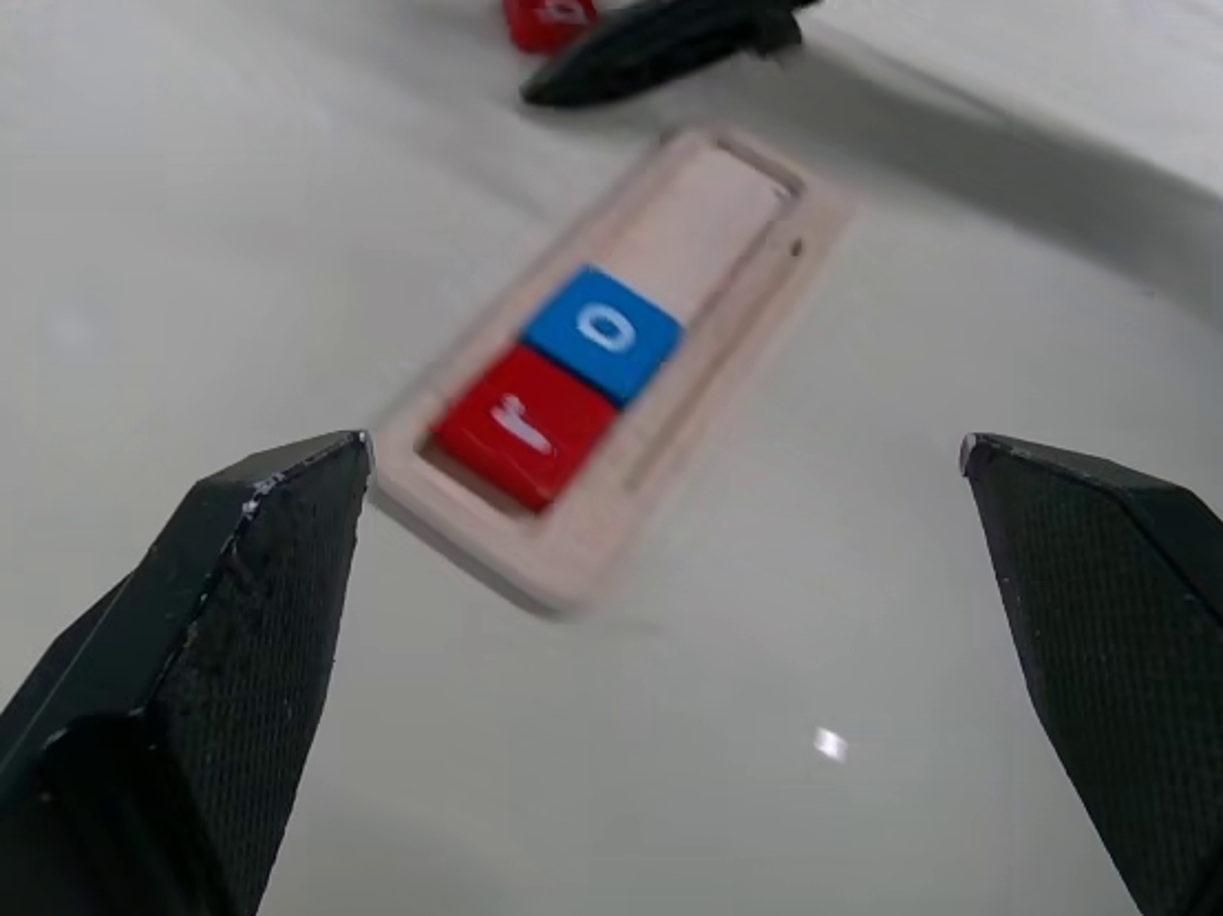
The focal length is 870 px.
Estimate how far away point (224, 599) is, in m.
0.065
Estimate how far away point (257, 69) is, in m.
0.233
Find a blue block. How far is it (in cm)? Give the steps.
Position in the image: (597, 329)
Endpoints: (555, 298), (656, 369)
Span in pixels = sqrt((656 - 555)^2 + (369 - 298)^2) = 123 px
Physical span: about 3.0 cm
Depth = focal length * physical span / span in pixels = 870 * 3.0 / 123 = 21.2 cm
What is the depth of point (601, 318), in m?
0.212
